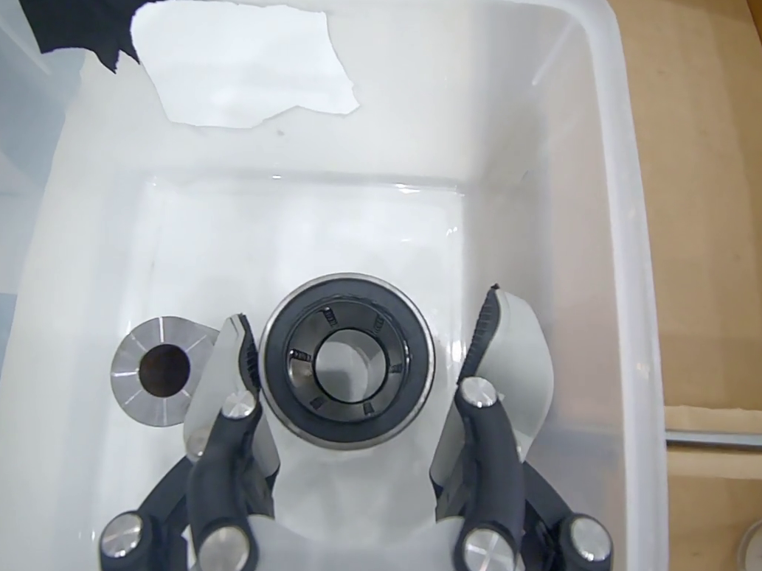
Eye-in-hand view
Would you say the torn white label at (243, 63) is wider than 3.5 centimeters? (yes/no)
Yes
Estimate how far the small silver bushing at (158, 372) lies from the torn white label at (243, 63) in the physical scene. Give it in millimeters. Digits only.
113
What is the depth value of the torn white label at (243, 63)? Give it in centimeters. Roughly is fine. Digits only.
12
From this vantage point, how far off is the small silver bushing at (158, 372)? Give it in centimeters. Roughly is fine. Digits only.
12
